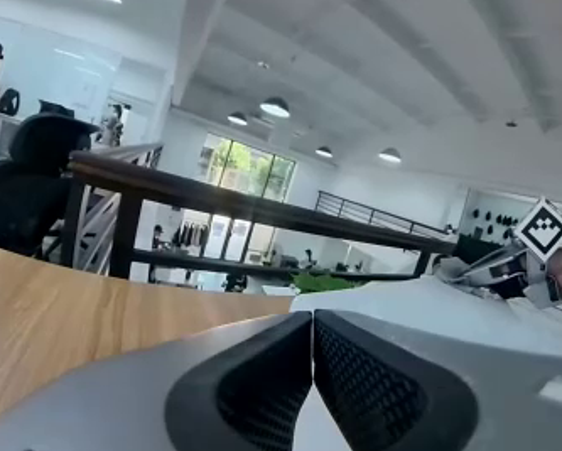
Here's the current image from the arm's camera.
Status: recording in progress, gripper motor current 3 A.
Query: The point at (355, 250) vs the point at (485, 141): is the first one farther from the camera? Answer yes or no.
Result: yes
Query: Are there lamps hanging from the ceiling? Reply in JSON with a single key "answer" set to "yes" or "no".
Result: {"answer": "yes"}
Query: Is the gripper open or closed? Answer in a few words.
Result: Closed or nearly closed
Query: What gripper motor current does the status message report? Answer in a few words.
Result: 3 A
Query: How far does the camera sit from the point at (483, 227)? (in metres) Reply in plain English.
Result: The camera is 5.02 meters from the point at (483, 227).
Query: Give me the depth of the point seen at (483, 315). (in metres) Reply in plain English.
Result: Roughly 0.28 meters.
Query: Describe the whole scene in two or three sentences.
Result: The camera looks out over a wooden surface and a pale surface towards a dark railing, with a bright, white-walled indoor space beyond it. Dome-shaped lamps hang from the high ceiling, and tall windows at the back show greenery outside. A black office chair is on the left, and a black-and-white square marker is on the right.
